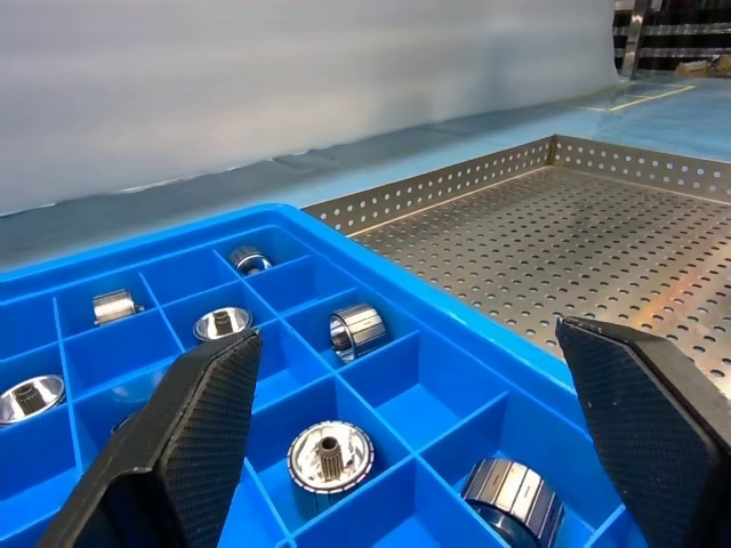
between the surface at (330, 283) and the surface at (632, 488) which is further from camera the surface at (330, 283)
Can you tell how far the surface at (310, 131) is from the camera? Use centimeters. around 68.2 cm
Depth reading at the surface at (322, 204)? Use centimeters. around 42.7 cm
